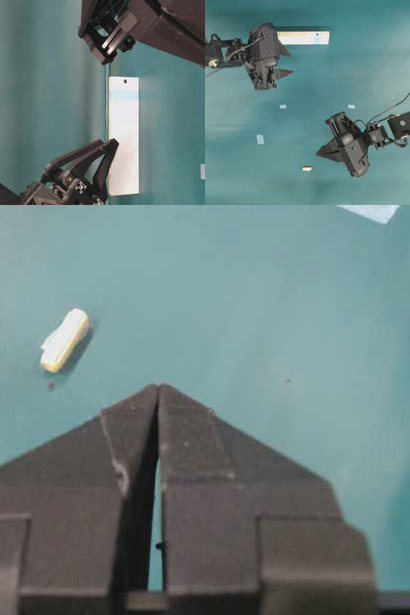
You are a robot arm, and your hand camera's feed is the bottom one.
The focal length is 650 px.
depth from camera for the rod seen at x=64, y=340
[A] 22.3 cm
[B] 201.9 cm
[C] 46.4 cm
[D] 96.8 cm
A
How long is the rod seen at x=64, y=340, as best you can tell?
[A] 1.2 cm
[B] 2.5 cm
B
